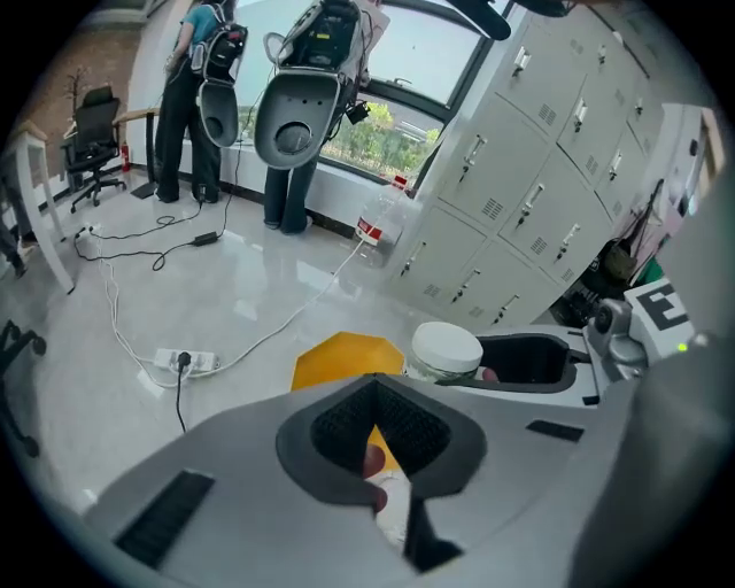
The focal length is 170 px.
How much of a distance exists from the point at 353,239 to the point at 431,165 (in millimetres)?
707

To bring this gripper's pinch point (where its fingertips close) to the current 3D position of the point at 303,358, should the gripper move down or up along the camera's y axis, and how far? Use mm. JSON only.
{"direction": "down", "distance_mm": 51}

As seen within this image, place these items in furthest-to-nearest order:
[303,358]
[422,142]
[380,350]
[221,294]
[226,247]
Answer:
[422,142]
[226,247]
[221,294]
[380,350]
[303,358]

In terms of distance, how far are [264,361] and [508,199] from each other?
0.990 meters

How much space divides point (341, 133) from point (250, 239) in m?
1.024

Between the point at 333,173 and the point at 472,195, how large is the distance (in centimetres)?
80.8

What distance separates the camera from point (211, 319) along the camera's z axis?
1.505 ft

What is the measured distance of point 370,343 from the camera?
0.337m

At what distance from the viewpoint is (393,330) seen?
2.388 feet

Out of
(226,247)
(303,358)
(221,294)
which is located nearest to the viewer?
(303,358)

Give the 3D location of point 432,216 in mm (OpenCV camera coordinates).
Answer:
(241, -290, 606)

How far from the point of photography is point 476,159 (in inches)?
17.59

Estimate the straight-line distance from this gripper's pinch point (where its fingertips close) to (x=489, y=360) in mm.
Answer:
110

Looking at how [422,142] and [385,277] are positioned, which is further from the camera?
[422,142]

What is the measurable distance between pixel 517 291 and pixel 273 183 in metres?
1.379

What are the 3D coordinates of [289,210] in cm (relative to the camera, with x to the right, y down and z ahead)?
(-44.4, -46.3, 87.5)

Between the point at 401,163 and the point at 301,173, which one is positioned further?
the point at 401,163

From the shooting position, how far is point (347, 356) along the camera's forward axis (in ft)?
1.112

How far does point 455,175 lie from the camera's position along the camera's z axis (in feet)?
1.635

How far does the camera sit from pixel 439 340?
114mm

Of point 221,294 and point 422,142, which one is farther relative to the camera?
point 422,142

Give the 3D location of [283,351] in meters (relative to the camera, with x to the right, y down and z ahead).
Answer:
(-0.267, 0.185, 0.494)

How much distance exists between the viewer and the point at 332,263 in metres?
0.905

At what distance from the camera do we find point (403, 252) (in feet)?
2.369

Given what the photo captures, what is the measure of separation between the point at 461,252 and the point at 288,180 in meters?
0.994

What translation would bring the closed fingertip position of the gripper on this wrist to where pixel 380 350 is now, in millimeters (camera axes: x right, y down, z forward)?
(16, 65, 233)

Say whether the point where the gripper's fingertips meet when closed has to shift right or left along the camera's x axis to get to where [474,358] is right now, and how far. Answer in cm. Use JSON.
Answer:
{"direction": "right", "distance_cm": 6.2}
